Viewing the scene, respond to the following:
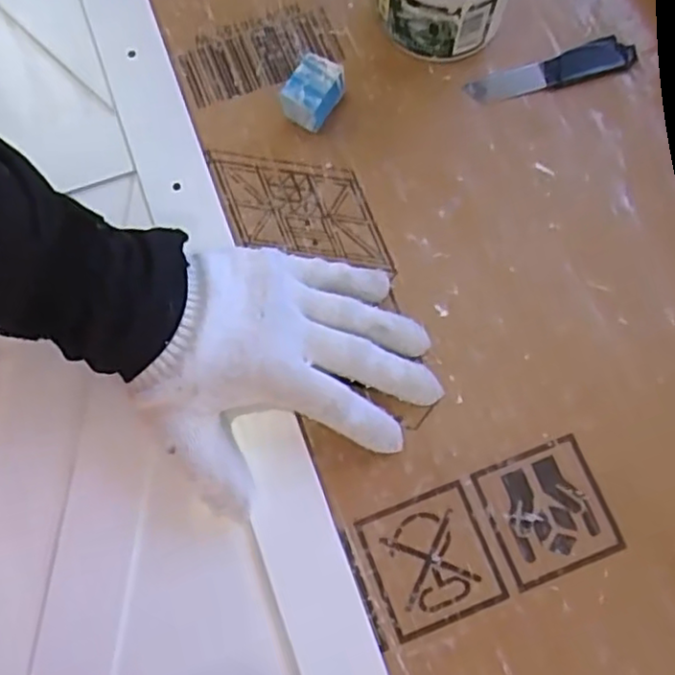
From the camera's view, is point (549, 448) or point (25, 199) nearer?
point (25, 199)

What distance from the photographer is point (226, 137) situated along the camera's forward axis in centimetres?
39.9

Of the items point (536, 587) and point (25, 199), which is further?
point (536, 587)

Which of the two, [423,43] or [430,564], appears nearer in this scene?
[430,564]

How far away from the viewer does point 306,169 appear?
39.9 centimetres

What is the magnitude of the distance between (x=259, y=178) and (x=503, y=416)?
0.659 ft

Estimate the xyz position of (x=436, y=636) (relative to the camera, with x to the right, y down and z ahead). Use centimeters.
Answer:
(5.1, 15.3, 33.7)

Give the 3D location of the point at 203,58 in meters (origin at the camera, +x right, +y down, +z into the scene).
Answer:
(-0.085, -0.178, 0.419)

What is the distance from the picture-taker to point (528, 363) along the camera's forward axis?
368mm

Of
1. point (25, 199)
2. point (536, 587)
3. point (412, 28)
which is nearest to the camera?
point (25, 199)

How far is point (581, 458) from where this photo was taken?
355 mm

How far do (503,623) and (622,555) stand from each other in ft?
0.235

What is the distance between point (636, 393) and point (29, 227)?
0.314 meters

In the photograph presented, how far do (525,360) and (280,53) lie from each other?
0.808ft

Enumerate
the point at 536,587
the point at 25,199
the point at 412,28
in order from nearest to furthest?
the point at 25,199 < the point at 536,587 < the point at 412,28

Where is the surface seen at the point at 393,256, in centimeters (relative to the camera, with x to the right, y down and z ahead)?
(3.3, -4.8, 38.7)

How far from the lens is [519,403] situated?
0.364 meters

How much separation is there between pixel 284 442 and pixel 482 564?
0.402 ft

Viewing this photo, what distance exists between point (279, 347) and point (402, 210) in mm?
123

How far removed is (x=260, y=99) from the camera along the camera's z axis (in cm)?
40.5

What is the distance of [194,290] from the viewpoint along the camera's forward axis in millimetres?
337

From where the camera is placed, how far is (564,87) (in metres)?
0.406

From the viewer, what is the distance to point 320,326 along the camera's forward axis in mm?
346
